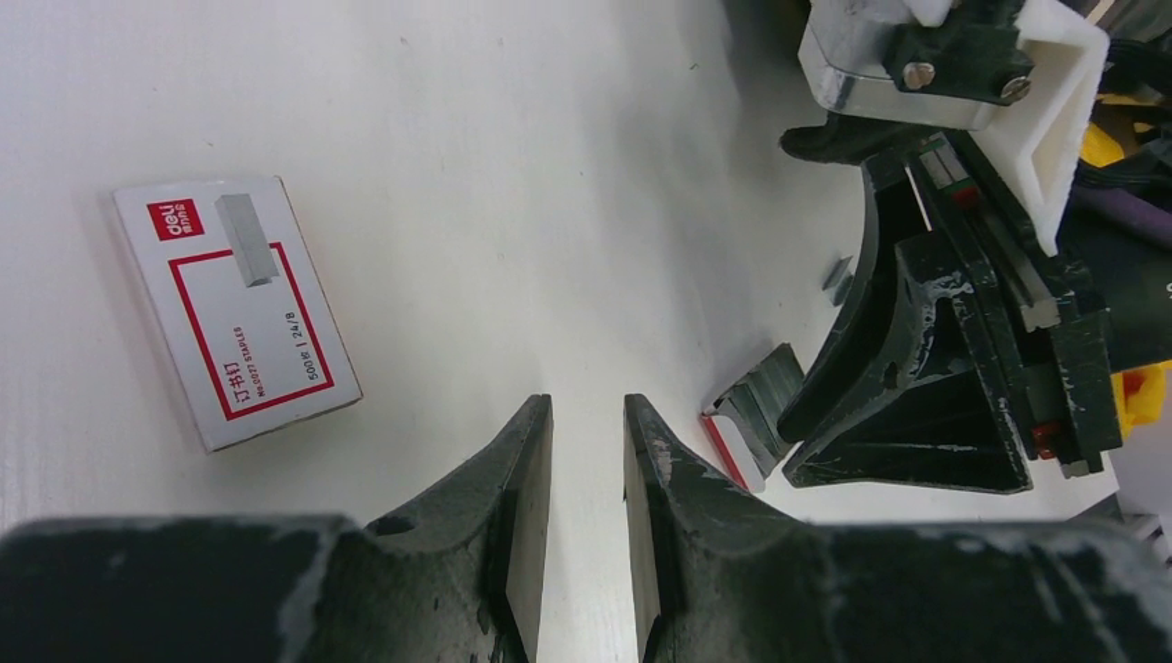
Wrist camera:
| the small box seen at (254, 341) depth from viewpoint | 15 centimetres |
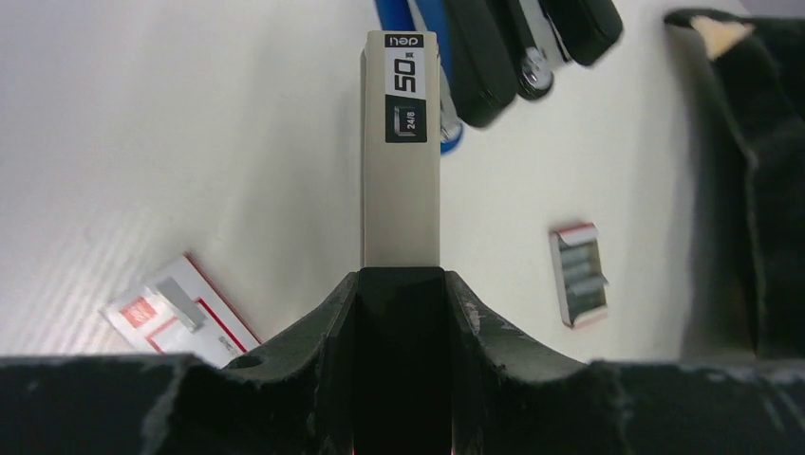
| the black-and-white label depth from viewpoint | 13 centimetres |
